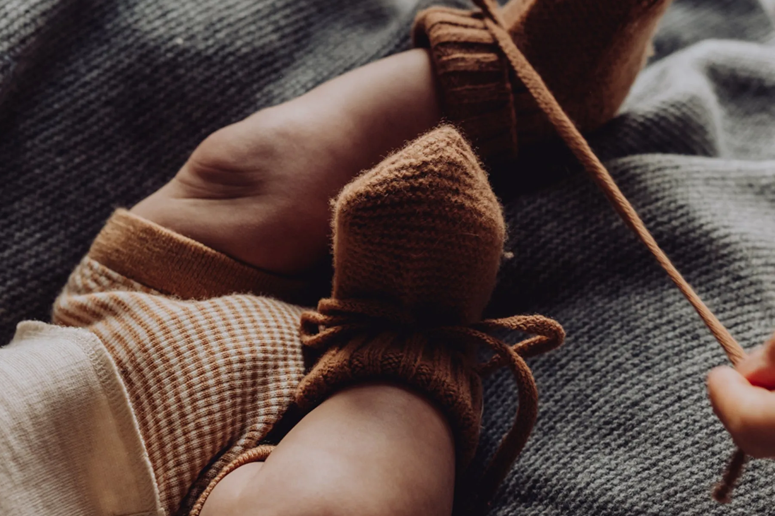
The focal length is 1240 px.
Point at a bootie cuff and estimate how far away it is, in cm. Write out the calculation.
Location: (470, 79)
Edge pixels: (439, 7), (506, 160)
Apparent size = √((506 - 439)² + (160 - 7)²) = 167 px
True size ≈ 6.0 cm
Depth = focal length × true size / apparent size = 1240 × 6.0 / 167 = 44.6 cm
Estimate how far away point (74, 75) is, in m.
0.477
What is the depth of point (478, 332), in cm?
41.0
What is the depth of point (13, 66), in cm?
46.1
